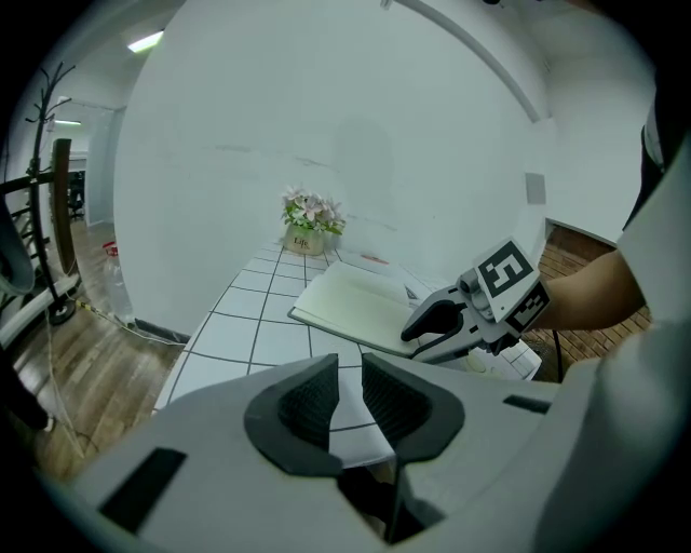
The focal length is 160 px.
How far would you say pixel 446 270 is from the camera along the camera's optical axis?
82.7 centimetres

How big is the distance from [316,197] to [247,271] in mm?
253

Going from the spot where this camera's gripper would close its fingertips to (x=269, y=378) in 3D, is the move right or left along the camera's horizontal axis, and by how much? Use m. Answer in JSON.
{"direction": "left", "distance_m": 0.047}

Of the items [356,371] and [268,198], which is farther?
[268,198]

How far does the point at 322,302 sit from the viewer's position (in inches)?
11.06

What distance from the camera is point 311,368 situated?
0.082 metres

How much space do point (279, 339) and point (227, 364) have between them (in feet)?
0.223

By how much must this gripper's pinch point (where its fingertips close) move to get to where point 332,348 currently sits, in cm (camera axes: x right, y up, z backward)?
(-2.7, -4.3, -9.2)

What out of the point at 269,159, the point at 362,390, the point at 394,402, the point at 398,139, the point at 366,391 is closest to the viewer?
the point at 394,402

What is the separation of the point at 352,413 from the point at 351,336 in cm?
11.0

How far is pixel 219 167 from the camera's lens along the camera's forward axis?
0.445m

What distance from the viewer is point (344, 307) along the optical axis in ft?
0.964

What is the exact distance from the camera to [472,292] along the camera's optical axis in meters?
0.178

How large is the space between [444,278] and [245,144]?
3.653 ft

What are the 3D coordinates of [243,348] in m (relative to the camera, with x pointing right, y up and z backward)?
(-0.117, -0.084, -0.158)

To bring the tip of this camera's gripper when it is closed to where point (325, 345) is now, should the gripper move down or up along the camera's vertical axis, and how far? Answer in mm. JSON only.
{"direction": "down", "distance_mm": 40}

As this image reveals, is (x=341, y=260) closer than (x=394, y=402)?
No

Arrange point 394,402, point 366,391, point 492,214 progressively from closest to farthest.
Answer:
1. point 394,402
2. point 366,391
3. point 492,214

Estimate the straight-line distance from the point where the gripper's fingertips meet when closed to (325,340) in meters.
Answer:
0.114

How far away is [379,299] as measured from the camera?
354 mm

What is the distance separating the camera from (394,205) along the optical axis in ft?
2.094

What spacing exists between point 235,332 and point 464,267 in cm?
108.9

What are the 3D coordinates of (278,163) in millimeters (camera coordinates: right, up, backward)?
(-244, 397, -491)

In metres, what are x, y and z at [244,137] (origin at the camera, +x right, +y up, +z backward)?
(-0.365, 0.492, -0.423)

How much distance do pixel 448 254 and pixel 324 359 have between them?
2.974 ft

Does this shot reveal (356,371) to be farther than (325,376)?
Yes

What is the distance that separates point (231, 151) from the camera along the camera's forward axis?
43.3 cm
